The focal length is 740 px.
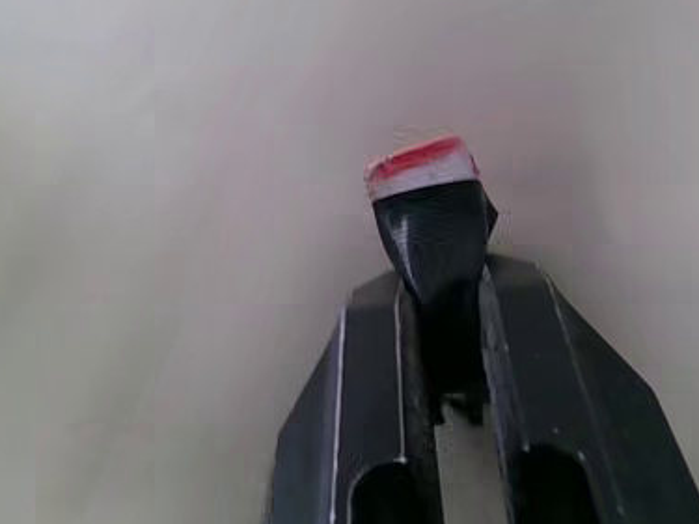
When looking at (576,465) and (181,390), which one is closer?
(576,465)

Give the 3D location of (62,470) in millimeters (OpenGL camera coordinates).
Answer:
(-43, -31, -111)

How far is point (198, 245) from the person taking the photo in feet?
0.404

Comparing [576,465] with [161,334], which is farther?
[161,334]

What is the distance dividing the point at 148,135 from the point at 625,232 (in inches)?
3.30

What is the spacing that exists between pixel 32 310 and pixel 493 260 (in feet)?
0.249

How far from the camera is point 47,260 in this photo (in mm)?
126

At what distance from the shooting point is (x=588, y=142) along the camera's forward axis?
120mm

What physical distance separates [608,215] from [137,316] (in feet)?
0.252

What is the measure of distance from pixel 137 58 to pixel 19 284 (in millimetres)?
48

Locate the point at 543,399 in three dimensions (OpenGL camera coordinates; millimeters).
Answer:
(18, -13, -66)

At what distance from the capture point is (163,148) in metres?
0.132

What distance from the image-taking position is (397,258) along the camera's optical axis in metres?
0.093

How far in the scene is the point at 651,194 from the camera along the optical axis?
115 millimetres

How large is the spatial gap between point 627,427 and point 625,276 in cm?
4.9

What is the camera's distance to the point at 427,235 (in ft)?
0.305

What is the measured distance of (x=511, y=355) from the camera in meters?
0.072

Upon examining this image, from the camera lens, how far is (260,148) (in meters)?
0.129

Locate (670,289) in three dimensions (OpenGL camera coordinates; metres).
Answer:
(0.048, -0.004, -0.108)
